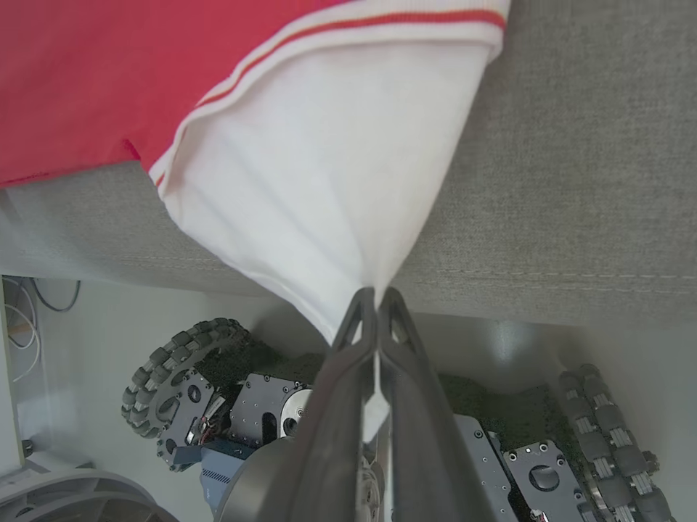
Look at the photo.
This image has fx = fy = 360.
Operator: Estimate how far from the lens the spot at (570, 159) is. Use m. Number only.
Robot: 0.111
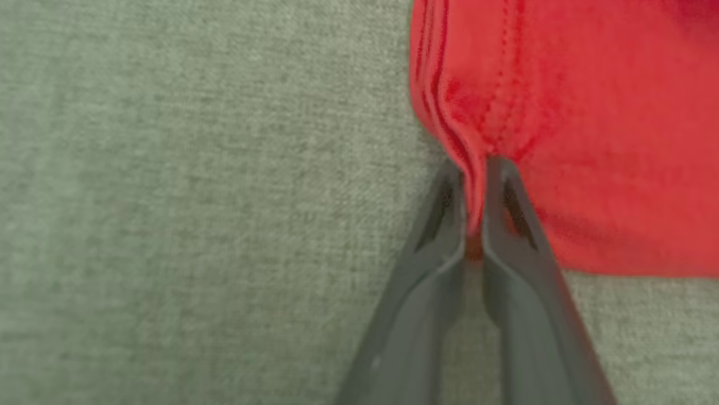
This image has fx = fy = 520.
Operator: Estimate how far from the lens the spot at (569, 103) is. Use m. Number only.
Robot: 0.097
